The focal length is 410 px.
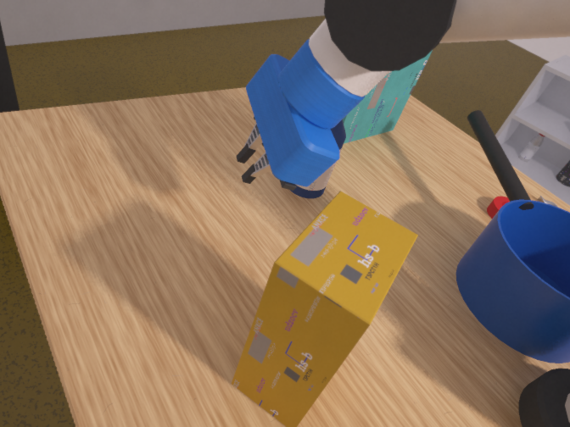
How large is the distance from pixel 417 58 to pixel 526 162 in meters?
1.976

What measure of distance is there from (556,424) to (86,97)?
6.701 ft

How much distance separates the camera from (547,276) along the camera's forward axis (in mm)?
565

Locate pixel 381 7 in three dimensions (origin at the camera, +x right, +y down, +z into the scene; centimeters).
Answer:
(6.4, -13.8, 27.4)

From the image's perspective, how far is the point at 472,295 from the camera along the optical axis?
0.485 meters

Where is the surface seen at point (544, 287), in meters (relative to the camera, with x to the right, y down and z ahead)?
(0.255, 0.073, 0.410)

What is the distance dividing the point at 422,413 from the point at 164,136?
1.549 feet

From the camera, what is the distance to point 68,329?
1.159 feet

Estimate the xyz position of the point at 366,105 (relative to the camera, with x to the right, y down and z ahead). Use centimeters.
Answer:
(12.9, -17.4, 66.0)

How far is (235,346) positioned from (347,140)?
43.0 cm

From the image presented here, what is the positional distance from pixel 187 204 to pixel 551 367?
0.454 m

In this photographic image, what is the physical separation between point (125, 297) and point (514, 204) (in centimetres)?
46.2

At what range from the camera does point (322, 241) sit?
266 millimetres

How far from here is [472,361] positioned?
43.7 centimetres

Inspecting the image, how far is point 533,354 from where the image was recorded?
1.498 ft

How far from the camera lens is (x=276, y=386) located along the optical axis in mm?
316

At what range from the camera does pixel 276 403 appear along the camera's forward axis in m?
0.329

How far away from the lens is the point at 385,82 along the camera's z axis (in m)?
0.651
